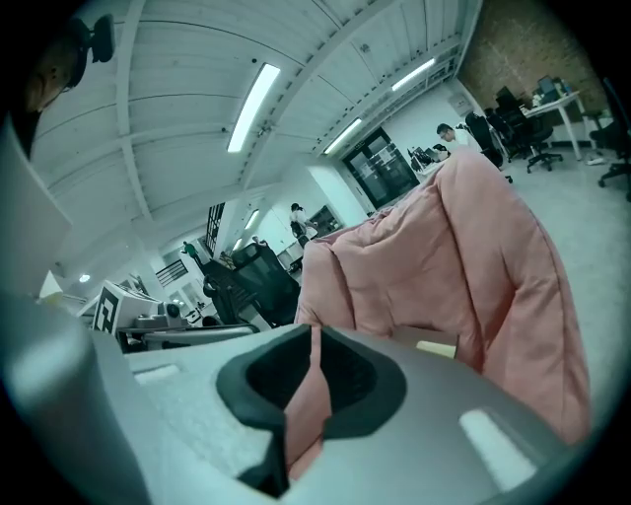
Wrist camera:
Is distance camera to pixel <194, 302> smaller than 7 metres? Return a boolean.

True

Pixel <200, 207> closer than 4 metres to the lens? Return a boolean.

True

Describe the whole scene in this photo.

A wide, tilted fisheye view shows an open office with a white beamed ceiling, strip lights, desks and a few people in the background. In the foreground, a grey gripper with a dark opening is at a soft, puffy pink fabric item, part of which runs between its jaws.

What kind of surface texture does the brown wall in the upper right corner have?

Rough, mottled and brick-like

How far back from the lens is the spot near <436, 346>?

Approx. 0.25 metres

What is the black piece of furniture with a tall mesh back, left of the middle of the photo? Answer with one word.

Chair

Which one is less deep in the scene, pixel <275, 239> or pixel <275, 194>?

Pixel <275, 194>

